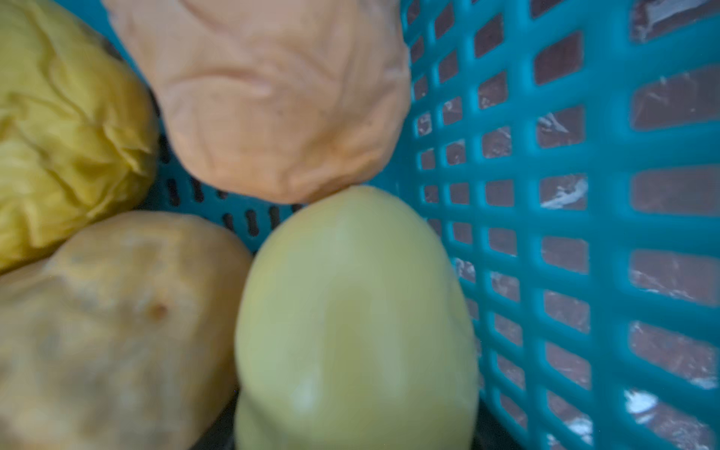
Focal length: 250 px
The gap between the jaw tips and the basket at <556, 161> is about 87 mm.
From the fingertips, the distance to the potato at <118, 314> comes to 74 mm.
